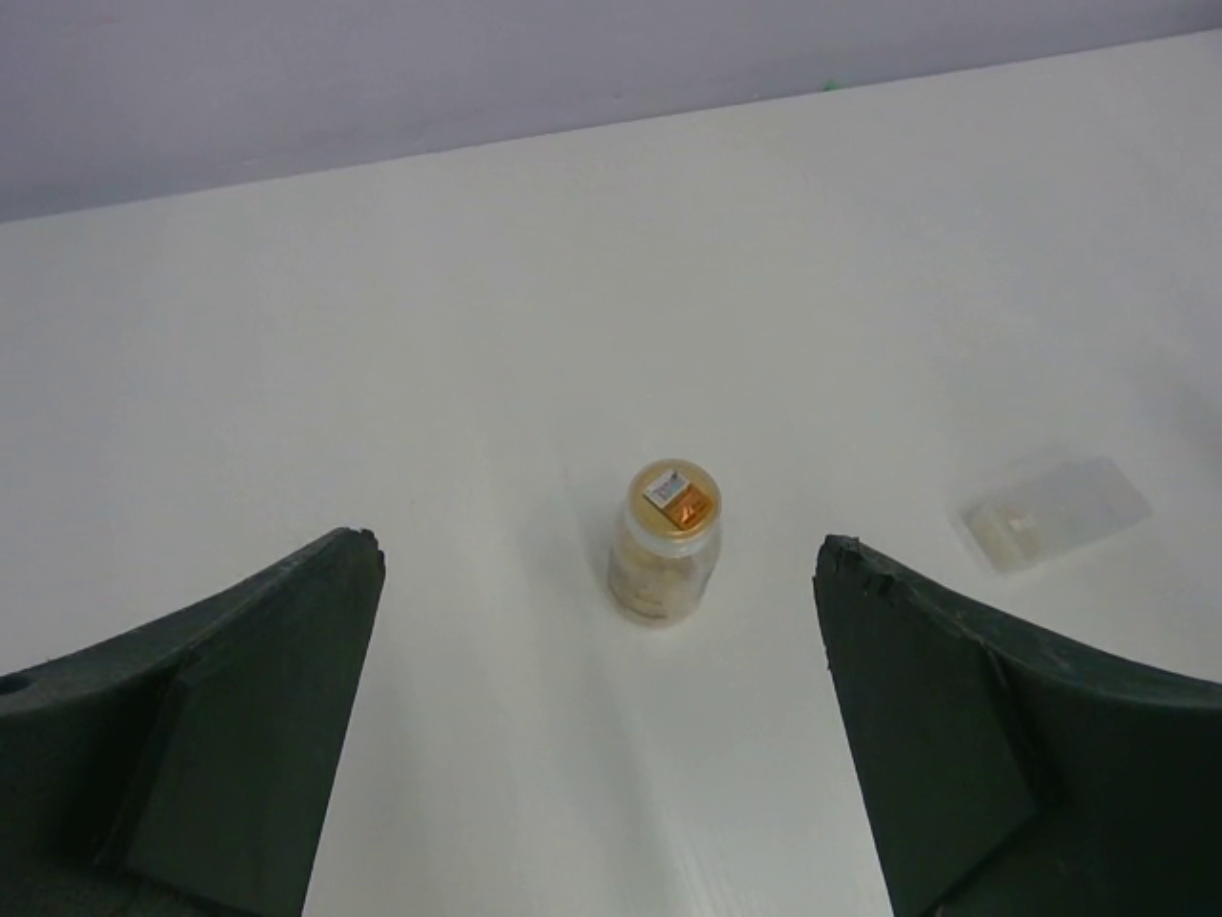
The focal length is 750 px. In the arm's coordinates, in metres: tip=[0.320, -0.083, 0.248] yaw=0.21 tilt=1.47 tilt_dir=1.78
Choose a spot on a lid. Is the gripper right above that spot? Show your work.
Lid: pixel (673, 491)
Going straight down, the gripper lands at: (592, 782)
Error right in the picture ~ 0.033 m
Error up in the picture ~ 0.093 m
Picture right, in the arm's axes = (cos(yaw), sin(yaw)) = (cos(0.21), sin(0.21)) = (0.978, 0.208)
Picture up, in the arm's axes = (-sin(yaw), cos(yaw)) = (-0.208, 0.978)
Move = error right * picture right + error up * picture up = 0.033 * (0.978, 0.208) + 0.093 * (-0.208, 0.978) = (0.013, 0.098) m
Target = tip + move = (0.320, -0.083) + (0.013, 0.098) = (0.333, 0.015) m
Distance to move = sqrt(0.013**2 + 0.098**2) = 0.099 m
Lined up (within 0.02 m)? 0.099 >= 0.02, so no
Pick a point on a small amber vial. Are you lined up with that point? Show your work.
Small amber vial: pixel (669, 530)
Going straight down, the gripper lands at: (592, 782)
Error right in the picture ~ 0.031 m
Error up in the picture ~ 0.078 m
Picture right, in the arm's axes = (cos(yaw), sin(yaw)) = (cos(0.21), sin(0.21)) = (0.978, 0.208)
Picture up, in the arm's axes = (-sin(yaw), cos(yaw)) = (-0.208, 0.978)
Move = error right * picture right + error up * picture up = 0.031 * (0.978, 0.208) + 0.078 * (-0.208, 0.978) = (0.014, 0.083) m
Target = tip + move = (0.320, -0.083) + (0.014, 0.083) = (0.334, 0.000) m
Distance to move = sqrt(0.014**2 + 0.083**2) = 0.084 m
Lined up (within 0.02 m)? 0.084 >= 0.02, so no
